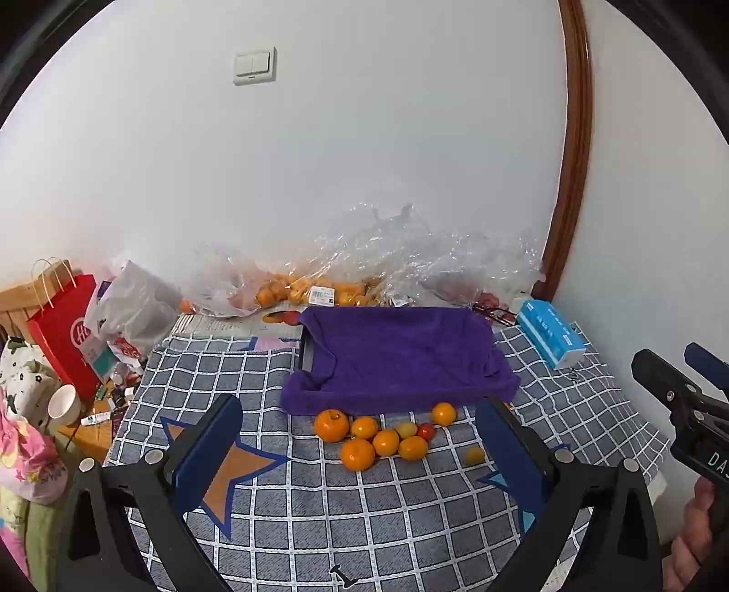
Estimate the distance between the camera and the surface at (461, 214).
About 60.9 centimeters.

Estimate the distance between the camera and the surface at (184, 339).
About 45.1 centimeters.

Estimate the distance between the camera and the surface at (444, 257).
About 51.2 centimeters.

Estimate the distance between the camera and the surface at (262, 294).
About 55.7 centimeters.

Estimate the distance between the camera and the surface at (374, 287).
About 58.8 centimeters.

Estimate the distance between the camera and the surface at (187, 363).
About 40.9 centimeters.

